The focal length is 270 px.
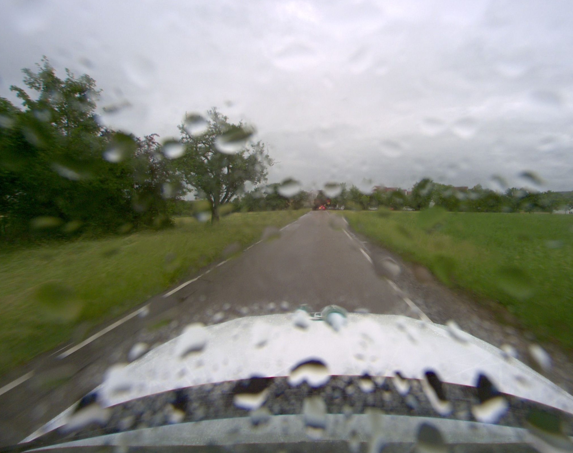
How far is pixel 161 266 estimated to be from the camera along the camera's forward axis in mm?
6448

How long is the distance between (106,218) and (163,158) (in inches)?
194

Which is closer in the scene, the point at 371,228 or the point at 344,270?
the point at 344,270

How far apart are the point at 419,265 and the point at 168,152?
51.3ft

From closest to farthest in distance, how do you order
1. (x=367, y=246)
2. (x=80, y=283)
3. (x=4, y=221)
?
(x=80, y=283)
(x=367, y=246)
(x=4, y=221)

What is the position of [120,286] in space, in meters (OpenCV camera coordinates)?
(-2.86, 1.02, 5.28)

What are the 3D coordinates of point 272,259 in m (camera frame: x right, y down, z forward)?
(-0.34, 0.96, 8.25)

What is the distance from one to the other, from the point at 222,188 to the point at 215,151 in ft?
12.2

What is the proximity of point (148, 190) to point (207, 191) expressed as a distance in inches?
160

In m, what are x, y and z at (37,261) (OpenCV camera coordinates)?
(-6.49, 0.87, 8.17)

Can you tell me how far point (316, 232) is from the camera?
16.2m

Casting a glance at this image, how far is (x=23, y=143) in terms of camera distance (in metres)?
10.4

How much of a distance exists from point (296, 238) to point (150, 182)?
12431mm

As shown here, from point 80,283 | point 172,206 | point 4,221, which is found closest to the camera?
point 80,283

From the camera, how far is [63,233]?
14428 mm

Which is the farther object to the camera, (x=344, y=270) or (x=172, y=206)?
(x=172, y=206)

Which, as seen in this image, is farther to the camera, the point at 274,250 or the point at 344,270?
the point at 274,250

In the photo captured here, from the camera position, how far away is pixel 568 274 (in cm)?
351

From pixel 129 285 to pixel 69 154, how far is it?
12609 mm

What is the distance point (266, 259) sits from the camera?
27.3ft

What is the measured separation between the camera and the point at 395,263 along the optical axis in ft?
23.8

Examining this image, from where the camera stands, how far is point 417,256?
7.02 m

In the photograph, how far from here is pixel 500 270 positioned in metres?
4.62
